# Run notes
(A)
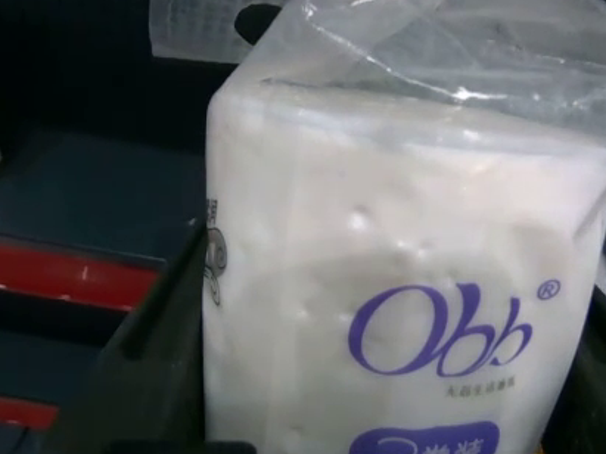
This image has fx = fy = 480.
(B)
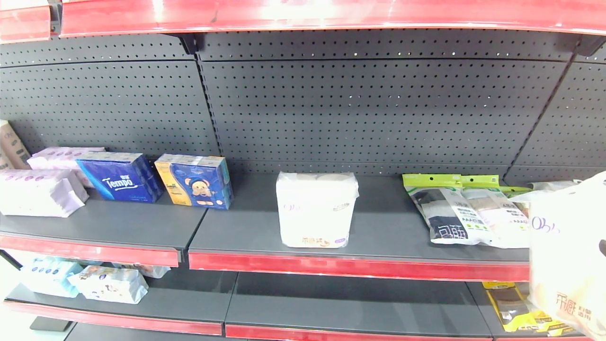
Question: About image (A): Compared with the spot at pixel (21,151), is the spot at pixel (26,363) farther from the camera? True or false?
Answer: True

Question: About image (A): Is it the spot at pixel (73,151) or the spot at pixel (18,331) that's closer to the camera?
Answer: The spot at pixel (73,151) is closer.

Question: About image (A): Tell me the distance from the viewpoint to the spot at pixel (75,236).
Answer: Around 0.411 m.

